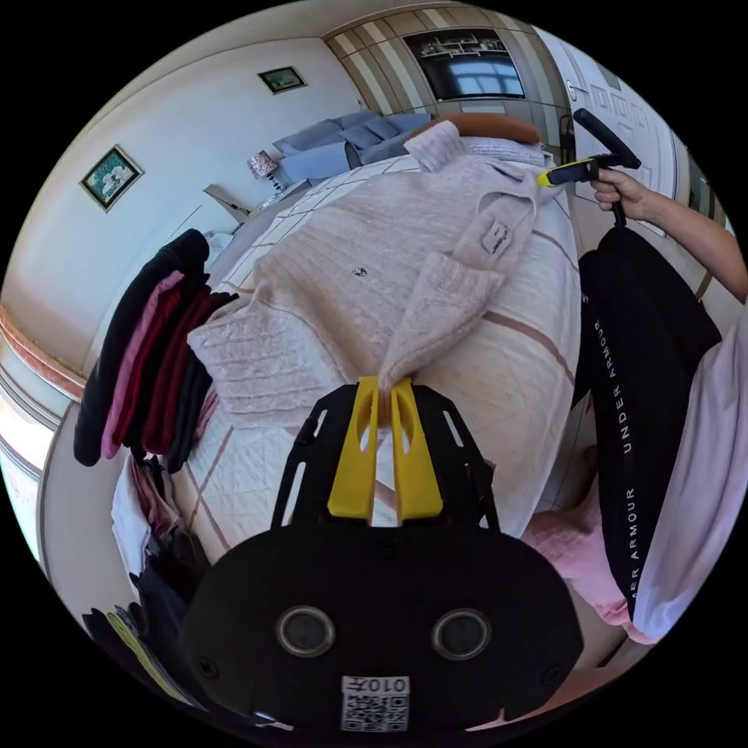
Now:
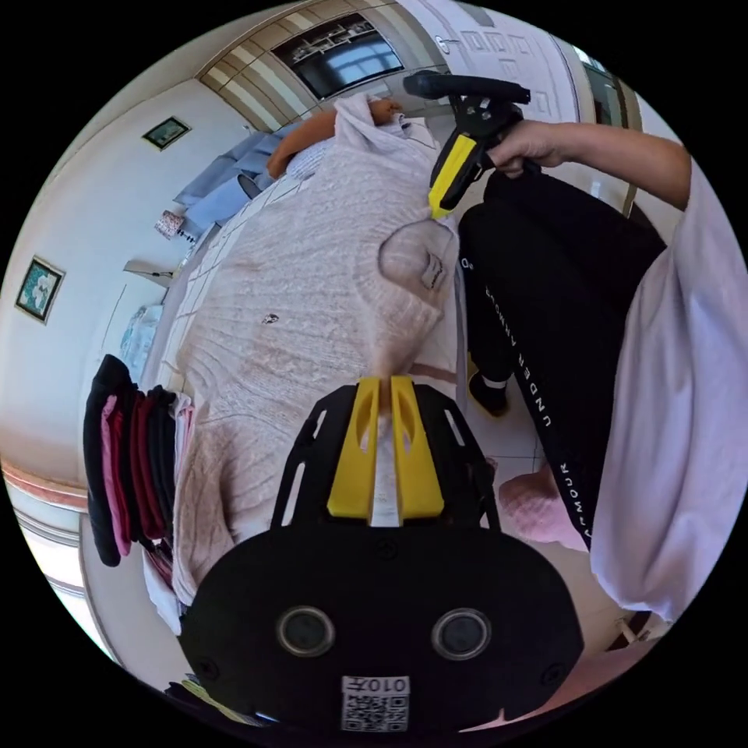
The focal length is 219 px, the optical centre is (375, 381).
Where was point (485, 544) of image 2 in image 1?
on the gripper
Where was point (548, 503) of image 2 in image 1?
[580, 537]
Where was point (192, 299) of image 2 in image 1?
[278, 232]
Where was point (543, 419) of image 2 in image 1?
[624, 446]
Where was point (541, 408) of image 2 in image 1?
[626, 436]
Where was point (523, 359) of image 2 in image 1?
[619, 391]
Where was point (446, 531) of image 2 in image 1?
on the gripper
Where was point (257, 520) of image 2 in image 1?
hidden
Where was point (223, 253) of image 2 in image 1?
[327, 201]
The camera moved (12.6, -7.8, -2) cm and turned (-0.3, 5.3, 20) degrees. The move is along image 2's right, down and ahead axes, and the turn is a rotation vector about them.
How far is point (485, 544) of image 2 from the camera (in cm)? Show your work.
In image 1: it moves with the camera, so can't triangulate
Depth by eye ~ 4.5 cm
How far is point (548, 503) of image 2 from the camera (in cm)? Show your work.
In image 1: (580, 537)
Lens distortion: too large to triangulate
Depth by eye ~ 30.3 cm
